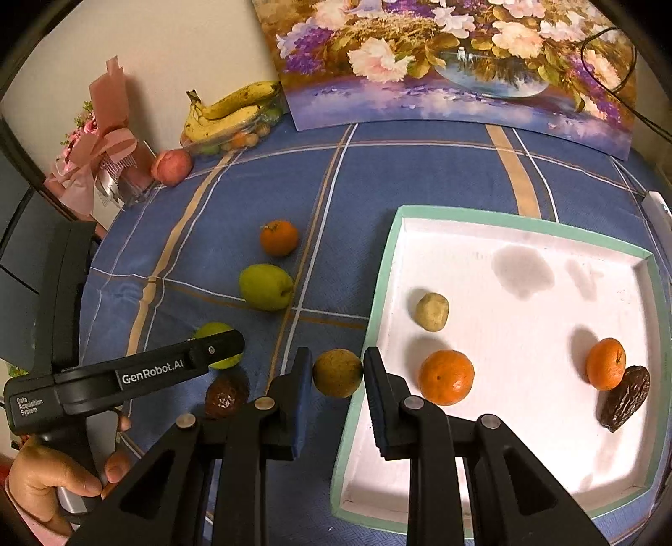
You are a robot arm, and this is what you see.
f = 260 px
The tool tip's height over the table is 5.8 centimetres.
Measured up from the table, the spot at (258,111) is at 5.0 centimetres.
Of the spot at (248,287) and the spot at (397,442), the spot at (397,442) is higher.
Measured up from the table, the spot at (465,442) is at 10.2 centimetres.
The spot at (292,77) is 8.9 centimetres above the table.
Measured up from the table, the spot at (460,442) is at 10.3 centimetres.
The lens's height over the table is 18.5 centimetres.
